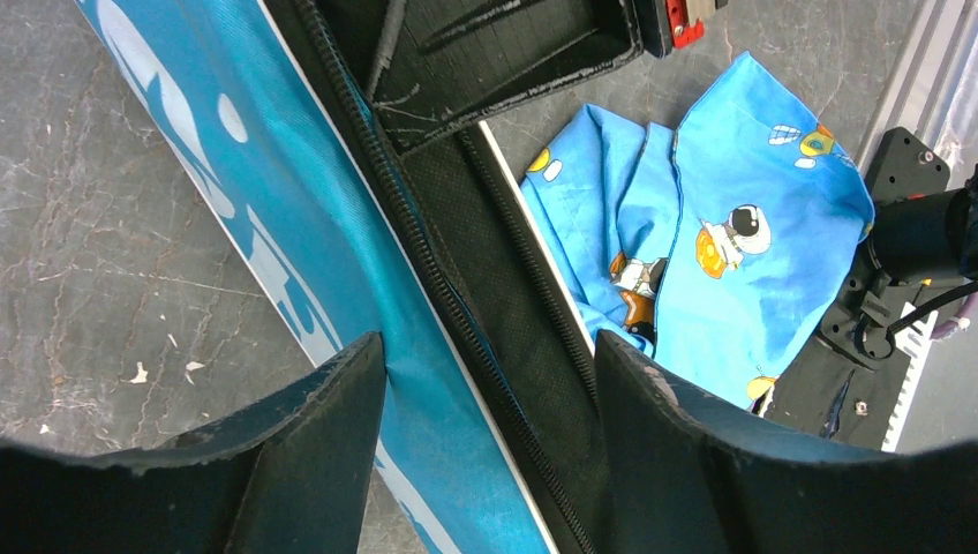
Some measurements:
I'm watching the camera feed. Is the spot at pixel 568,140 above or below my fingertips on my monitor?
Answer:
Above
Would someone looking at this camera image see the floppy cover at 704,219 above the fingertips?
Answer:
Yes
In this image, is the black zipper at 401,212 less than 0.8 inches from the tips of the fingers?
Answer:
No
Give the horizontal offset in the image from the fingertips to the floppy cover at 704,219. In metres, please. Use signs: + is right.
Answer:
0.143
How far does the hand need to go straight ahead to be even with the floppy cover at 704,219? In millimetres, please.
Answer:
164
